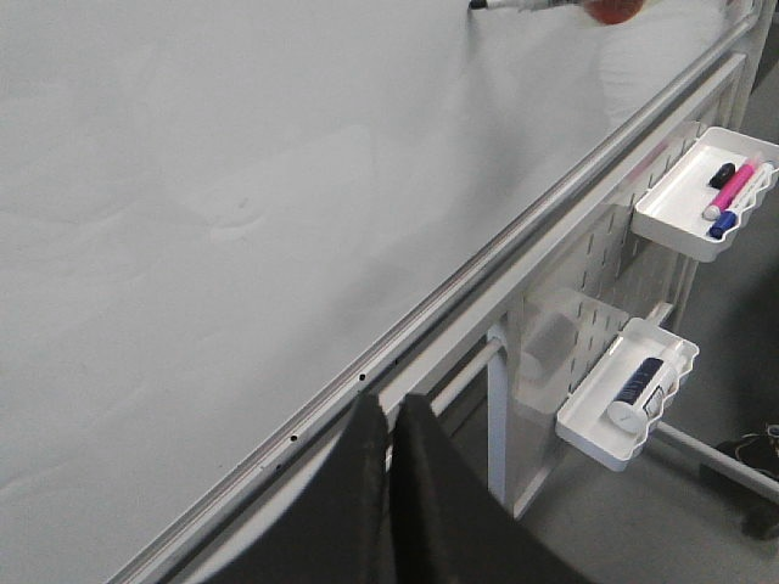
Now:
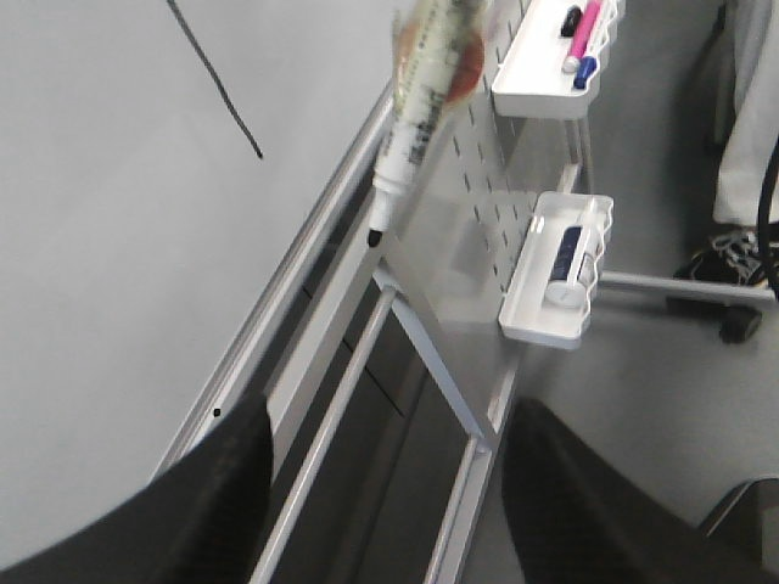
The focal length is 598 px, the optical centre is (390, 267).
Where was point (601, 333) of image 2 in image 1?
[629, 474]
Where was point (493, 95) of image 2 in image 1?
[634, 213]
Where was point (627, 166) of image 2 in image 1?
[705, 327]
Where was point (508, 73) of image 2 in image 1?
[654, 199]
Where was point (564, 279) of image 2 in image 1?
[630, 402]
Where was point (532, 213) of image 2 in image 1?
[619, 331]
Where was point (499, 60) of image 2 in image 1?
[650, 185]
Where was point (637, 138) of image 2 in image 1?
[723, 305]
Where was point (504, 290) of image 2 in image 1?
[571, 390]
